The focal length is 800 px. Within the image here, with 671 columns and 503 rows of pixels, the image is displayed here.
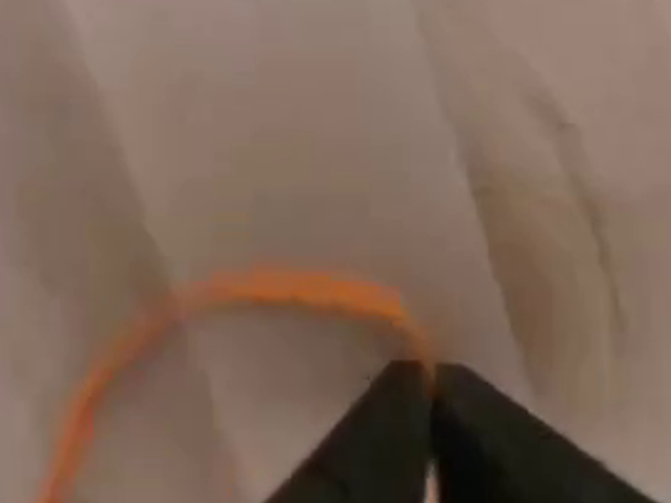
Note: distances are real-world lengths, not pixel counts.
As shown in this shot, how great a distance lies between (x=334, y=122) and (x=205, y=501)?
58 mm

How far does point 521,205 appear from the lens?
105 mm

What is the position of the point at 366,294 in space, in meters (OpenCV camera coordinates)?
(0.004, 0.006, 0.108)

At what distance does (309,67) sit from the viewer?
3.99 inches

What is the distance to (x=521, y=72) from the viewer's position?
101 mm

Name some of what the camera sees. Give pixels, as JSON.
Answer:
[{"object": "orange rubber band", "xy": [198, 339]}]

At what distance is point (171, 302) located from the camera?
0.109 m

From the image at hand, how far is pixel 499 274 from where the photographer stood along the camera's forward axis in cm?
10.7

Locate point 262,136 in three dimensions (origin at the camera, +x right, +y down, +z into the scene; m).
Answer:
(-0.009, -0.015, 0.103)

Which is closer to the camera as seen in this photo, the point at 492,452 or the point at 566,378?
the point at 492,452

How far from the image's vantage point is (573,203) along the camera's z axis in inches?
4.10

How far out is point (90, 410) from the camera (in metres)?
0.113

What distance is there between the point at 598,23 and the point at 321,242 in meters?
0.045

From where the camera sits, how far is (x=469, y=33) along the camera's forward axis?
0.100 metres

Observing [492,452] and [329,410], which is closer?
[492,452]

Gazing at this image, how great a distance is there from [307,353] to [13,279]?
4.1 centimetres

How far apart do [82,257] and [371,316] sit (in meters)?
0.040
